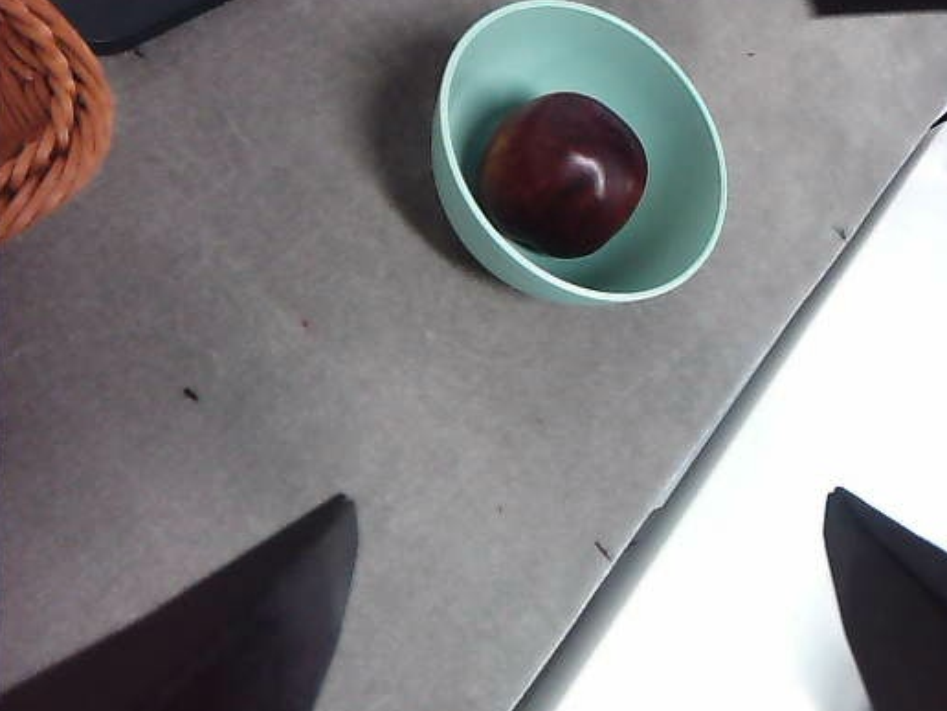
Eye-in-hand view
Judging by the image, which way, down or up, should the teal bowl at pixel 536,46 go to reach the dark maroon plum? down
For a robot that picked up the basket at pixel 52,96, which way would it carry it to reach the dark maroon plum, left or right in the frame? right
Relative position in the image: is the teal bowl at pixel 536,46 right or left of the basket at pixel 52,96? right
in terms of distance from the camera, is the basket at pixel 52,96 farther or closer than the teal bowl at pixel 536,46? closer
